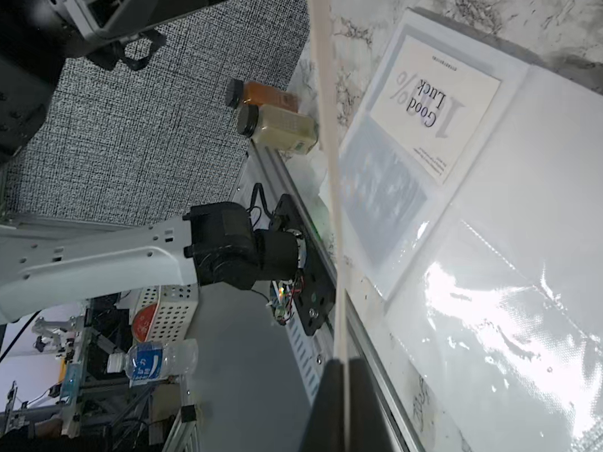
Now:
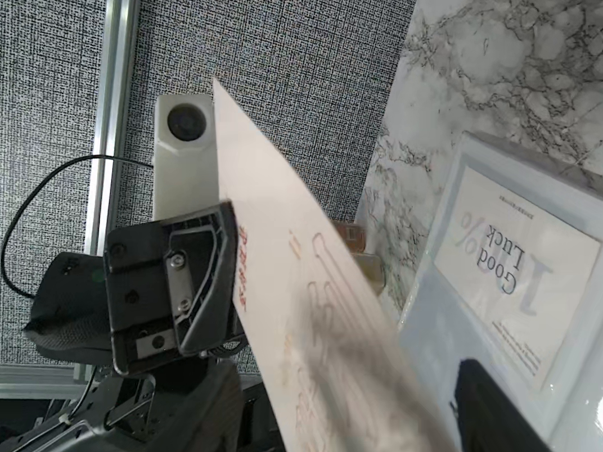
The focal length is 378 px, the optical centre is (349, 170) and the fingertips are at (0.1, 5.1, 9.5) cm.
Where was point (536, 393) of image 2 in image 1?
[439, 187]
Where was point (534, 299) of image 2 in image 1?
[448, 127]
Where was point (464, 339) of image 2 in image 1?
[388, 165]
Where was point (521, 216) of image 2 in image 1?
[447, 70]
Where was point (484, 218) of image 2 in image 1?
[416, 75]
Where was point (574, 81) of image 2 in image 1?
out of view
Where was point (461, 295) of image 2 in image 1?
[390, 134]
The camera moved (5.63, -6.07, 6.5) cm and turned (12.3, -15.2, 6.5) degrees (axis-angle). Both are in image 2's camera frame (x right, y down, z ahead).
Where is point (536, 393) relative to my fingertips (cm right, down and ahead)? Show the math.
Match in image 1: (439, 187)
Lens distortion: small, but non-square pixels can throw off triangulation
Depth by eye ≈ 23.2 cm
Right of the camera ≈ 11.5 cm
Down from the camera ≈ 12.8 cm
Offset = (right, down, depth) − fingertips = (11.5, 12.8, 23.2) − (0.1, 5.1, 9.5) = (11.4, 7.7, 13.7) cm
Is that point where the fingertips would close? no
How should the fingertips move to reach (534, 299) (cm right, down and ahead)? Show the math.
Match in image 1: (448, 127)
Lens distortion: small, but non-square pixels can throw off triangulation
Depth by eye ≈ 24.9 cm
Right of the camera ≈ 12.2 cm
Down from the camera ≈ 7.9 cm
Offset = (right, down, depth) − fingertips = (12.2, 7.9, 24.9) − (0.1, 5.1, 9.5) = (12.1, 2.8, 15.4) cm
Is that point where the fingertips would close? no
